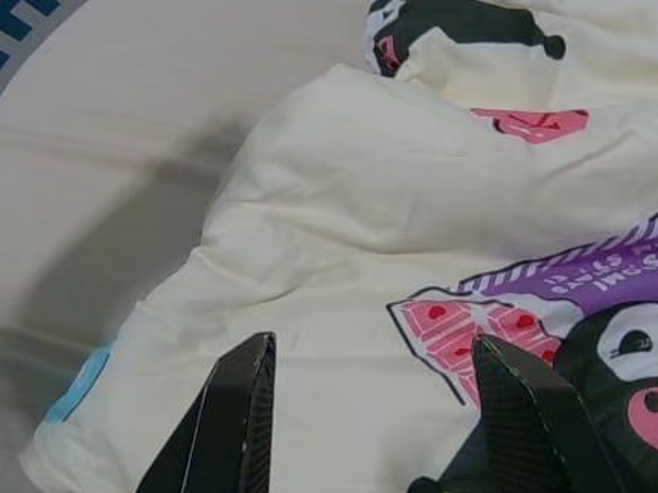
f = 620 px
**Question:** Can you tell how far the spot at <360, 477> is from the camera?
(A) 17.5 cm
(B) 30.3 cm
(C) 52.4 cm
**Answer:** (B)

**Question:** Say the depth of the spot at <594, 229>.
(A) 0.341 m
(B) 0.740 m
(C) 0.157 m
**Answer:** (A)

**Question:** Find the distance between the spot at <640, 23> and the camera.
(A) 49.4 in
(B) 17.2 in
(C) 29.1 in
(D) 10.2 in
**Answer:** (B)

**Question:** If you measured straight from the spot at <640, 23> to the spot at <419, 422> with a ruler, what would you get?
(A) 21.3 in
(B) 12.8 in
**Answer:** (B)

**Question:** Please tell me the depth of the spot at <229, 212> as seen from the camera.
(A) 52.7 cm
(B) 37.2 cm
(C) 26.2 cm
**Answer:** (B)

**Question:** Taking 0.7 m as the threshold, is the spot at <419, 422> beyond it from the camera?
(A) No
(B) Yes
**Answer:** (A)

